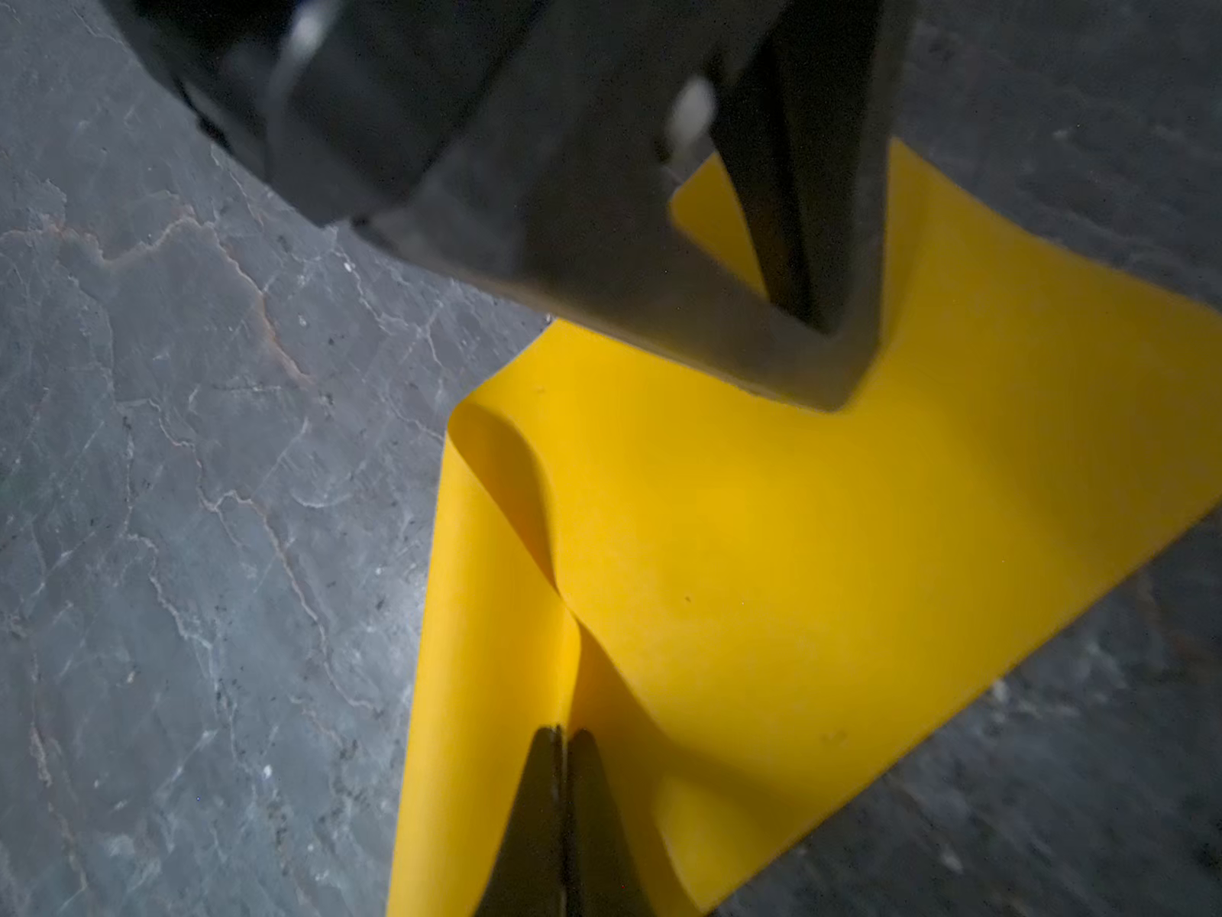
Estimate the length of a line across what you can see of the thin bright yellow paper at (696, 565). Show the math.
True size ≈ 15.5 cm
Opposite edges: (401, 801), (1081, 258)
Size in pixels = √((1081 - 401)² + (801 - 258)²) = 870 px
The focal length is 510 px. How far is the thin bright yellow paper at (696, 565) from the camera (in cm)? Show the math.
Distance = focal length × true size / size in pixels = 510 × 15.5 / 870 = 9.1 cm
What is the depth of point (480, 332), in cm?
12.2
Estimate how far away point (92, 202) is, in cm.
18.3
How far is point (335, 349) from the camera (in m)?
0.135
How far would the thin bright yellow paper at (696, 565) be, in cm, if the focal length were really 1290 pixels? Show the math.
Distance = focal length × true size / size in pixels = 1290 × 15.5 / 870 = 23.0 cm
